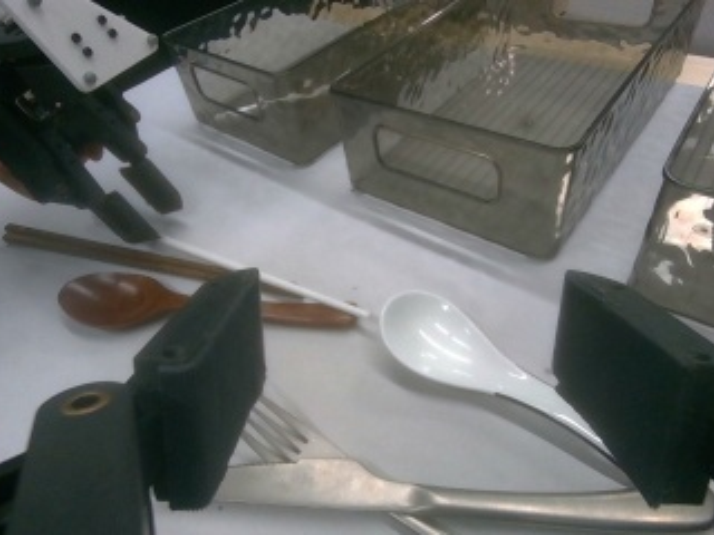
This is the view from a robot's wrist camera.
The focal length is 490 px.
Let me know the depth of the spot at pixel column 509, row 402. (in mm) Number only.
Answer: 222
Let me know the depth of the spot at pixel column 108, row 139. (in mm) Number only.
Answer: 304
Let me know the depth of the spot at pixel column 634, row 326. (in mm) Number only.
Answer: 75
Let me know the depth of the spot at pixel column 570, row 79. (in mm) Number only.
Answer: 407
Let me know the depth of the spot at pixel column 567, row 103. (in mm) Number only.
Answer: 383
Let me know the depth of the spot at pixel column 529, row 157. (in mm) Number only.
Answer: 232
